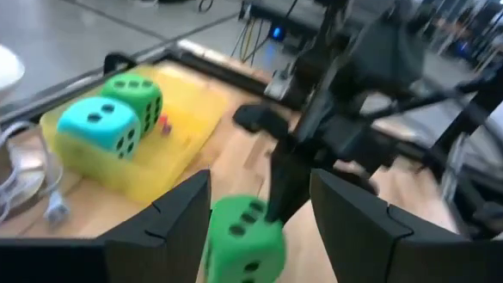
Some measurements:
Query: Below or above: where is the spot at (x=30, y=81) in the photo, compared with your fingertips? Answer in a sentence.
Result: The spot at (x=30, y=81) appears above the fingertips in the photo.
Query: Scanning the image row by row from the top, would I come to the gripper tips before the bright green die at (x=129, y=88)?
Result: No.
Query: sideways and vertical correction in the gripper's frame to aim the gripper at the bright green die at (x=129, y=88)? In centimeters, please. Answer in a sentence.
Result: The alignment correction needed for the bright green die at (x=129, y=88) in the gripper's own frame is 18.1 cm to the left and 3.0 cm down.
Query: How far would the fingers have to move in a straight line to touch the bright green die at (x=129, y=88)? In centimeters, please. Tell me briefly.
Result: About 38.1 cm from the bright green die at (x=129, y=88).
